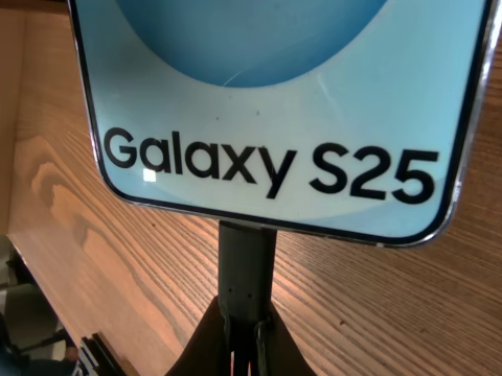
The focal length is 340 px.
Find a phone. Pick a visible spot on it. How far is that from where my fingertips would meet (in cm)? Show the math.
Where the fingertips would meet: pixel (242, 311), depth ≈ 9.5 cm
Phone: pixel (282, 110), depth ≈ 5.6 cm
Ahead = object depth - fingertip depth = 5.6 - 9.5 = -3.9 cm
Right of the fingertips ≈ 0.7 cm
Down from the fingertips ≈ -4.8 cm
Distance = √(ahead² + right² + down²) = √((-3.9)² + 0.7² + (-4.8)²) = 6.2 cm
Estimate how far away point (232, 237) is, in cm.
7.5
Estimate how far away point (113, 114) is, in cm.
6.8
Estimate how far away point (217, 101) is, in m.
0.060
